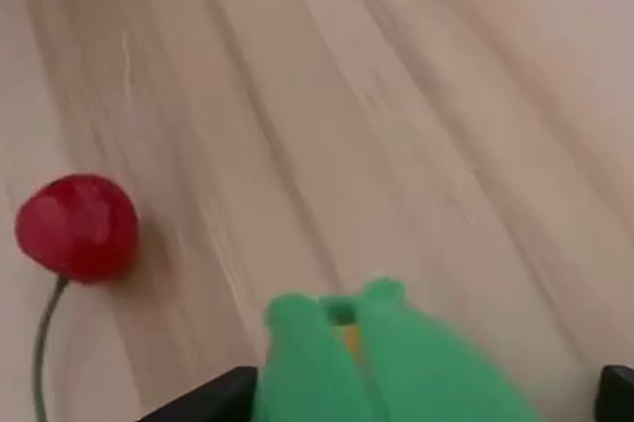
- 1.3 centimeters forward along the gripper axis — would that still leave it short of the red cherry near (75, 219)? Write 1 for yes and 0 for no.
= 1
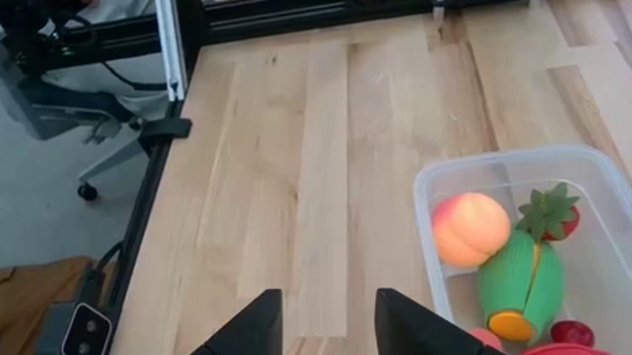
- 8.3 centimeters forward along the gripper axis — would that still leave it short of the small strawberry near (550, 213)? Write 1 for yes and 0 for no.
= 1
